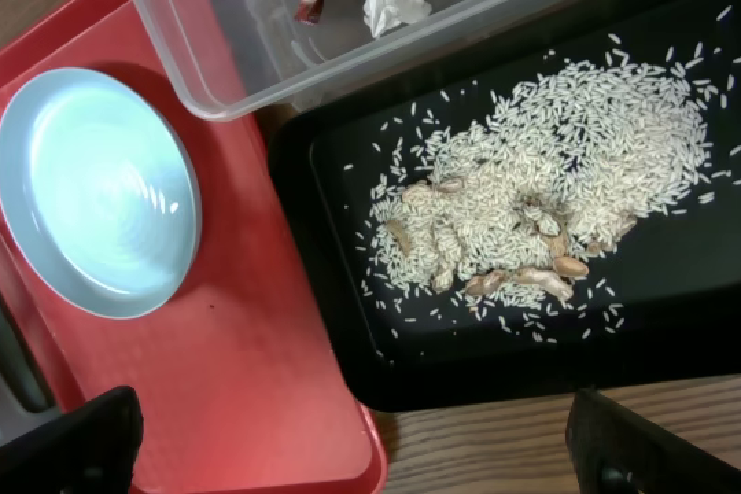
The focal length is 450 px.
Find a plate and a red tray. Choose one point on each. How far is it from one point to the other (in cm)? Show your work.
Plate: at (98, 187), depth ≈ 34.0 cm
Red tray: at (258, 426), depth ≈ 36.1 cm
Gap across the image ≈ 22.6 cm
Depth gap = 36.1 - 34.0 = 2.1 cm
Straight-line distance = sqrt(gap across the image^2 + depth gap^2) = sqrt(22.6^2 + 2.1^2) = 22.7 cm
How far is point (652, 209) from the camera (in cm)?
23.5
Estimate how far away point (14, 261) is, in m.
0.396
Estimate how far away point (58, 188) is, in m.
0.353
